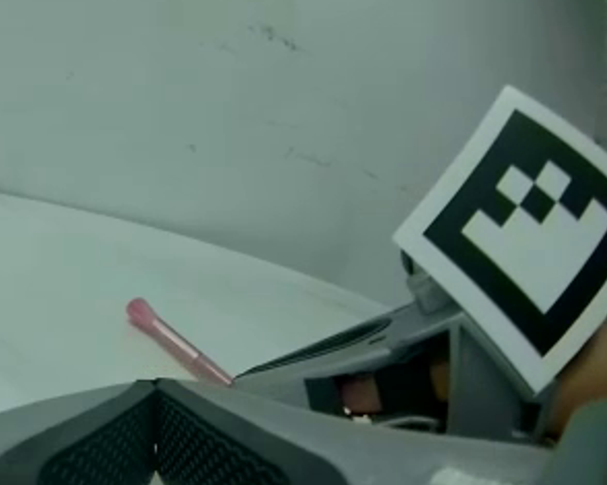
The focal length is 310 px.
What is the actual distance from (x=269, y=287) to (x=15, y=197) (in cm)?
35.7

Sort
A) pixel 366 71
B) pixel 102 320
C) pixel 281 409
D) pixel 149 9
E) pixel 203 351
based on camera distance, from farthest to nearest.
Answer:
pixel 366 71 → pixel 149 9 → pixel 203 351 → pixel 102 320 → pixel 281 409

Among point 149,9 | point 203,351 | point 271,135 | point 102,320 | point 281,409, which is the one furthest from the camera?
point 271,135

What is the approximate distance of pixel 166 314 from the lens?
0.239m

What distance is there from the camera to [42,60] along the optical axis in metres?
0.247

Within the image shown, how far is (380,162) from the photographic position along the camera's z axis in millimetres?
617

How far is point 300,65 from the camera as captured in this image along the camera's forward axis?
45.1 cm

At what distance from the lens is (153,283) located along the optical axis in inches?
10.69

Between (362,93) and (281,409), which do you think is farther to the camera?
(362,93)

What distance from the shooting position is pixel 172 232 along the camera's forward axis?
0.427m

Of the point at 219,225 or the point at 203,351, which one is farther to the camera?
the point at 219,225

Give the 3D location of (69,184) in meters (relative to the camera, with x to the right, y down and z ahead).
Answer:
(-0.296, -0.078, 0.320)

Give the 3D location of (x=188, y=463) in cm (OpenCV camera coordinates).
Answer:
(-2.8, 6.8, 8.0)

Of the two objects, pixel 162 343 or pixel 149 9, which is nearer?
pixel 162 343

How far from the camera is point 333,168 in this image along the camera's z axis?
556 mm

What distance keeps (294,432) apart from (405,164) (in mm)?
651

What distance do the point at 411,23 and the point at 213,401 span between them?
2.259 feet

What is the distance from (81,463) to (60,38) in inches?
16.93

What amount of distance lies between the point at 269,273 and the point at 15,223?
335 mm

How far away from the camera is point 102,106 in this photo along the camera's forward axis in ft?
1.025

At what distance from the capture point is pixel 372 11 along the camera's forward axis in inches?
19.36

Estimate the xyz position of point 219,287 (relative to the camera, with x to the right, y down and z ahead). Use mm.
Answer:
(-87, 50, 330)
